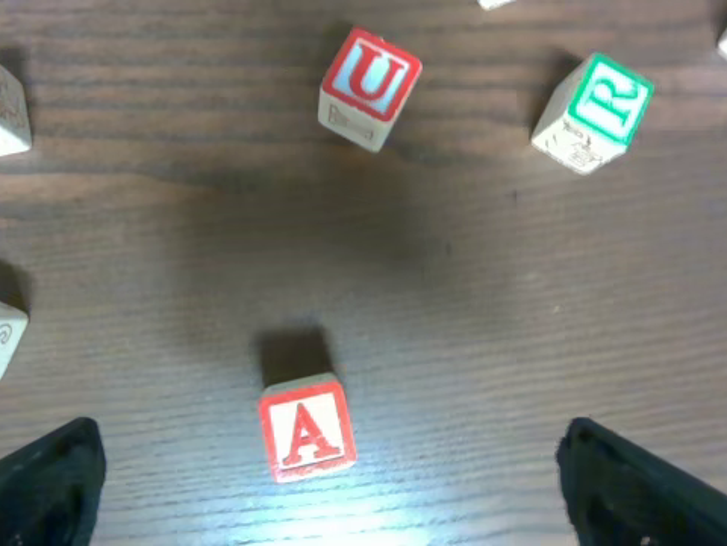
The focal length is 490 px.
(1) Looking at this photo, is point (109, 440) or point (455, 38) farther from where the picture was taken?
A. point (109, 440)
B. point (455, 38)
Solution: B
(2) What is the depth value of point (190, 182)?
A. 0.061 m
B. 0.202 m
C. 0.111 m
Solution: B
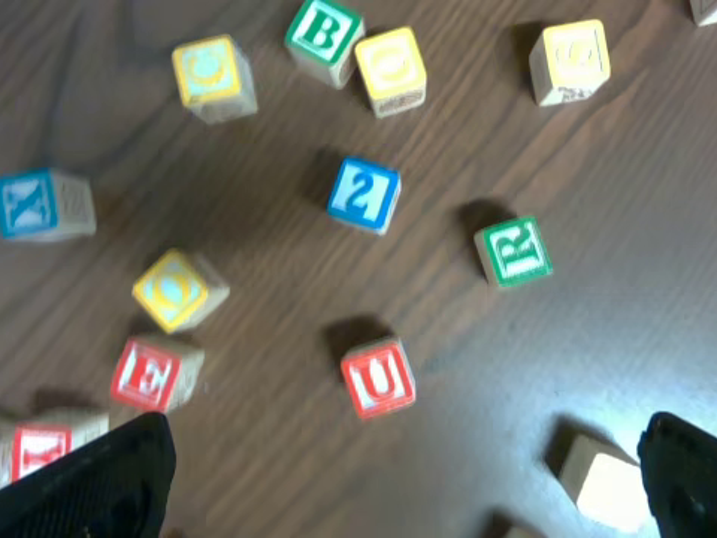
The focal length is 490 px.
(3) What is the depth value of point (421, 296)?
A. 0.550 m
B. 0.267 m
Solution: B
